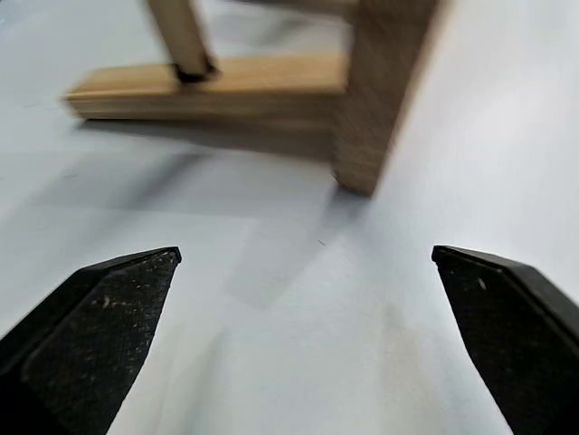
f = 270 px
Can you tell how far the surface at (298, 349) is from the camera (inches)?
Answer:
The depth is 4.3in.
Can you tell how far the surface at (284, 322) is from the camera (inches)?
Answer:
The depth is 4.5in.
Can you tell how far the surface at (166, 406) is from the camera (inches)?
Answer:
The depth is 4.0in.
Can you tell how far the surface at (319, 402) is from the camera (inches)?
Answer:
The depth is 3.9in.
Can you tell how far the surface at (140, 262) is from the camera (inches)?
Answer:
The depth is 3.1in.
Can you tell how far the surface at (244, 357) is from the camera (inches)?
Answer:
The depth is 4.3in.
